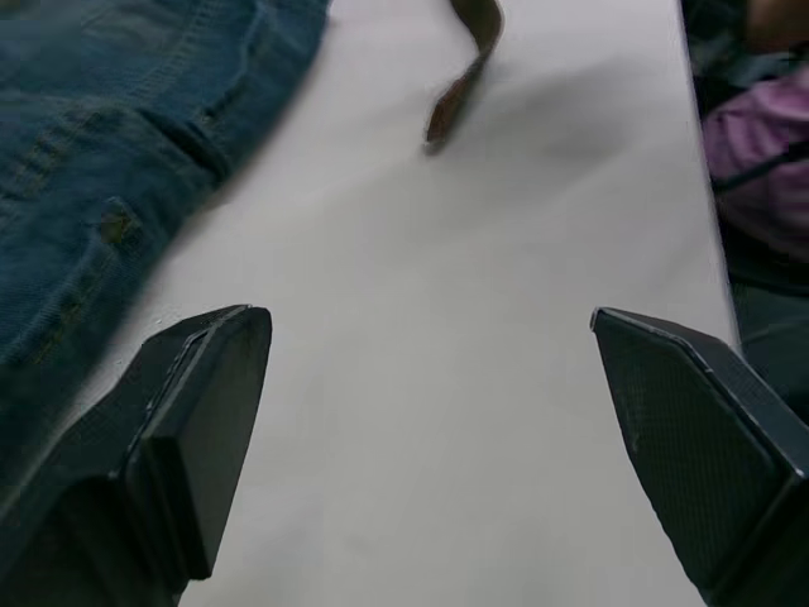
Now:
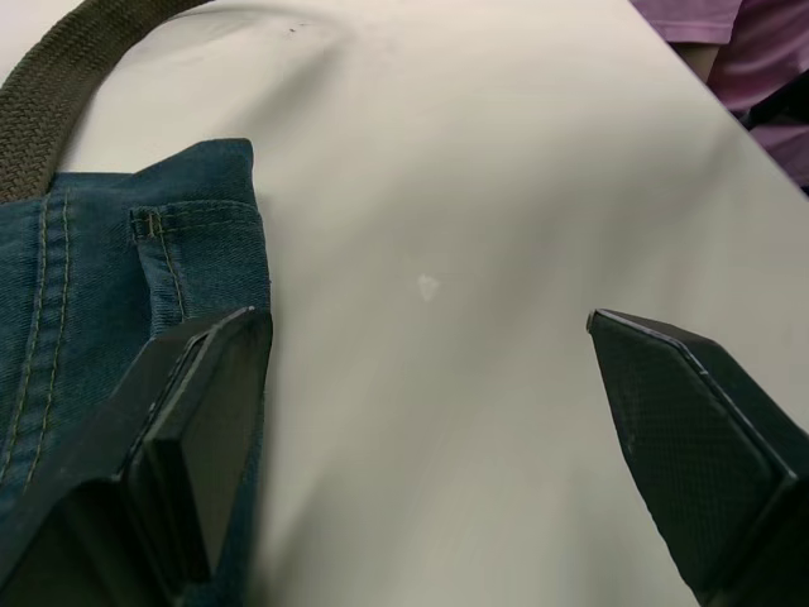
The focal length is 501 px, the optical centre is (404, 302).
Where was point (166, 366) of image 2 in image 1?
on the gripper
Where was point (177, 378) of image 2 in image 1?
on the gripper
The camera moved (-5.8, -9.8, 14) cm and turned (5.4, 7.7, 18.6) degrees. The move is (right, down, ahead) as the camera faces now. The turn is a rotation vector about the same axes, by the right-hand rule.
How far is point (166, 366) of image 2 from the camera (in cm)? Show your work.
Same point in image 1: it moves with the camera, so can't triangulate
Estimated depth ≈ 6.7 cm
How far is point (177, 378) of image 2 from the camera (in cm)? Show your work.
Same point in image 1: it moves with the camera, so can't triangulate
Estimated depth ≈ 6.5 cm
